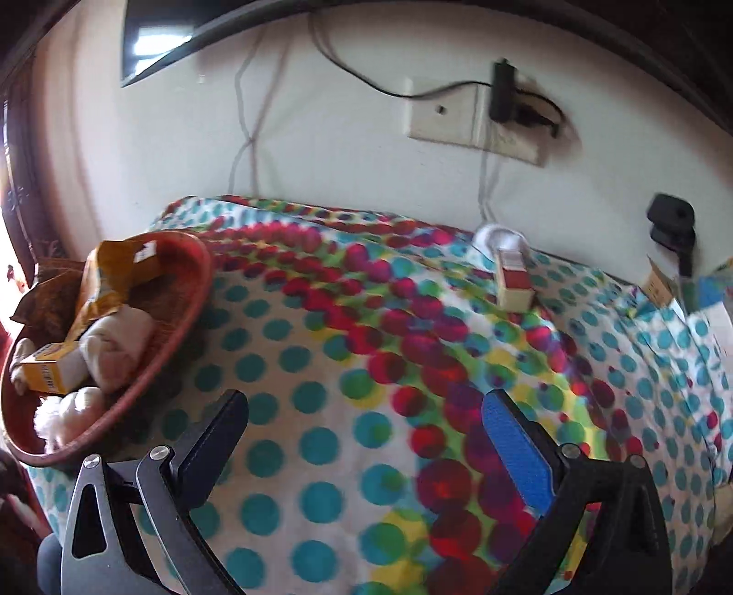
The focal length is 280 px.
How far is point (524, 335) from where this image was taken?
0.715 ft

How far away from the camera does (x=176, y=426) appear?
149 millimetres

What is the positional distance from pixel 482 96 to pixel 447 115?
0.173ft

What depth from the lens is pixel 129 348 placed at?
6.97 inches

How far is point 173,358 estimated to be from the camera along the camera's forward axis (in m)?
0.190

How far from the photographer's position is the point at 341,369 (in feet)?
0.637

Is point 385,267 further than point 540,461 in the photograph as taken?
Yes

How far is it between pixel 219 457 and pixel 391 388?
4.92 inches

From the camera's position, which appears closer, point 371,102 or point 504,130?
point 504,130

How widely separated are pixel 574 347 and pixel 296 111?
0.456 m

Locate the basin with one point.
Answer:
[192,293]

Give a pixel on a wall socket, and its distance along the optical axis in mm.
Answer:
(463, 119), 271 mm

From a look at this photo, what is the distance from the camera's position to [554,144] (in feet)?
0.819

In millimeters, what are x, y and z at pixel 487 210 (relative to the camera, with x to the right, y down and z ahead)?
(167, -138, 345)

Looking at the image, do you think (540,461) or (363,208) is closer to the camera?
(540,461)

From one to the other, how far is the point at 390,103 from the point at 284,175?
0.676 ft

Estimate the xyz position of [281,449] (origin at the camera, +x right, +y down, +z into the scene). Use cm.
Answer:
(-5.0, 8.2, 14.8)

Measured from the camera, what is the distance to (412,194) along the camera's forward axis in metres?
0.368

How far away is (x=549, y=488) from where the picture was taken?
0.052 m
